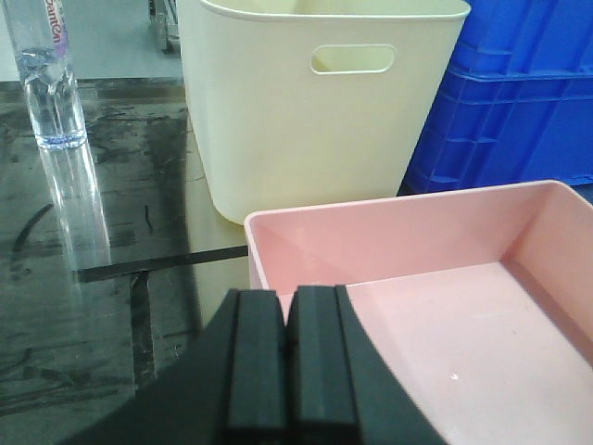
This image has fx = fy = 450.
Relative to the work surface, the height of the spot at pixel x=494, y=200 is 90 mm.
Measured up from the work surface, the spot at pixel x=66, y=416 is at 0 mm.
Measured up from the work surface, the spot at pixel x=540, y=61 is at 183 mm.
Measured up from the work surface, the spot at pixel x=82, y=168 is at 0 mm.
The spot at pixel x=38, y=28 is 155 mm above the work surface.
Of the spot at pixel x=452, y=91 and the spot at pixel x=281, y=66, the spot at pixel x=452, y=91 is lower.
